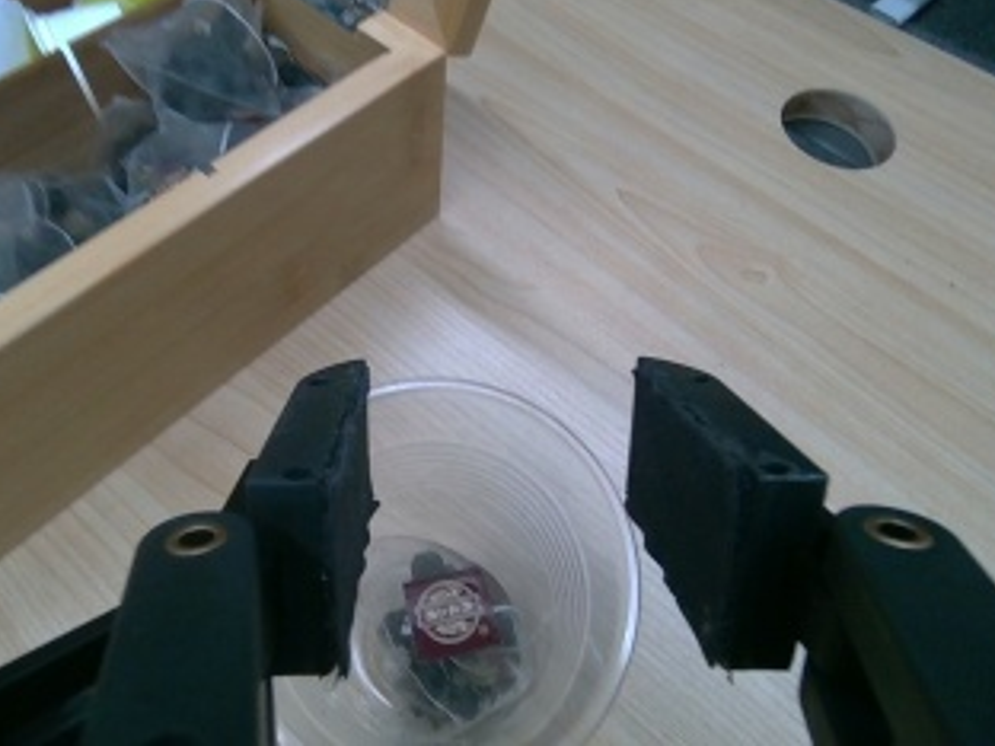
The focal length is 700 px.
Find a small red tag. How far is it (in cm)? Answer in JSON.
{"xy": [454, 629], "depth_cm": 19.0}
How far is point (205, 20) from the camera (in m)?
0.21
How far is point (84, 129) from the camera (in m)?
0.22
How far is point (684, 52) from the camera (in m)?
0.33
